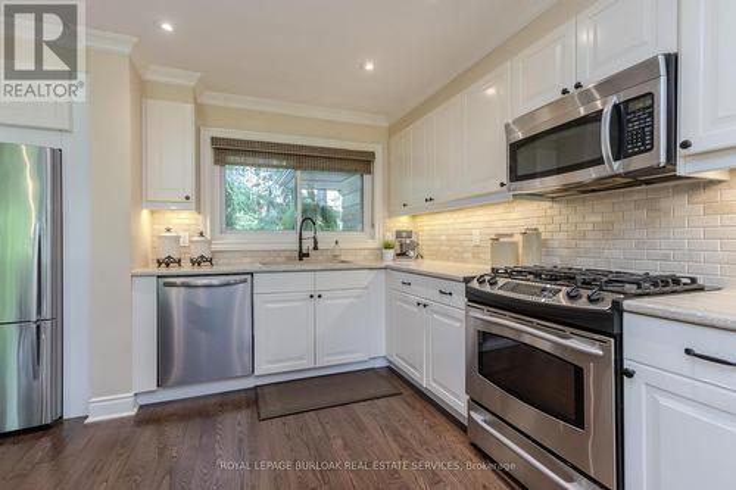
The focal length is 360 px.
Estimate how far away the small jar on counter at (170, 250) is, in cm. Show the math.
Endpoints: (167, 227), (168, 267)
Physical size ≈ 33.2 cm
Size in the image = sqrt((168 - 167)^2 + (267 - 227)^2) = 40 px
Distance = focal length * physical size / size in the image = 360 * 33.2 / 40 = 298.8 cm
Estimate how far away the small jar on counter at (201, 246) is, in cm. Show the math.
Endpoints: (199, 231), (199, 266)
Physical size ≈ 30.3 cm
Size in the image = 266 - 231 = 35 px
Distance = focal length * physical size / size in the image = 360 * 30.3 / 35 = 311.7 cm
